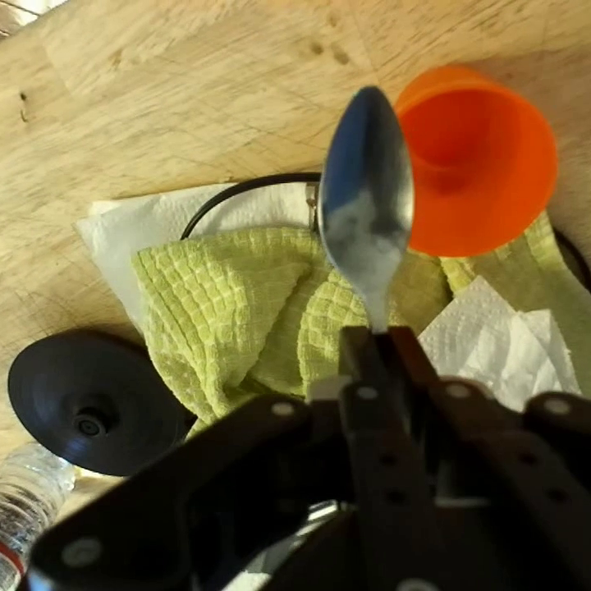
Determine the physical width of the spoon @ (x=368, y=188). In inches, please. It measures about 1.0 inches.
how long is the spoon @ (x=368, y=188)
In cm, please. About 5.5 centimeters, I think.
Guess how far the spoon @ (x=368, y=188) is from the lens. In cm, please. I'd say 15.1 centimeters.
